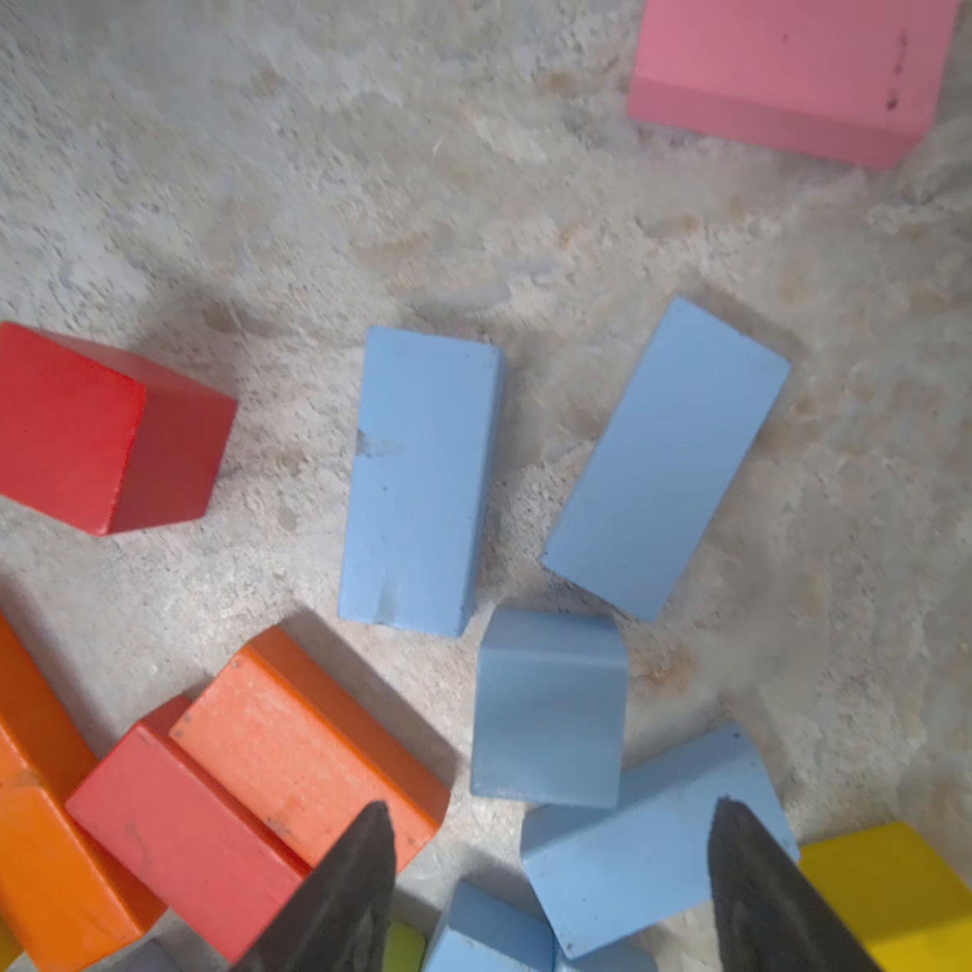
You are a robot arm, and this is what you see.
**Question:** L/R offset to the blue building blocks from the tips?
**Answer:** 3 centimetres to the left

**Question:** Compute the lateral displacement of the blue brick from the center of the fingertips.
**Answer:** 2 centimetres to the right

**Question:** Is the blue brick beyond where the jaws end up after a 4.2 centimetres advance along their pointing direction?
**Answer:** no

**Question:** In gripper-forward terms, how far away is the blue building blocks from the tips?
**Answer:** 5 centimetres

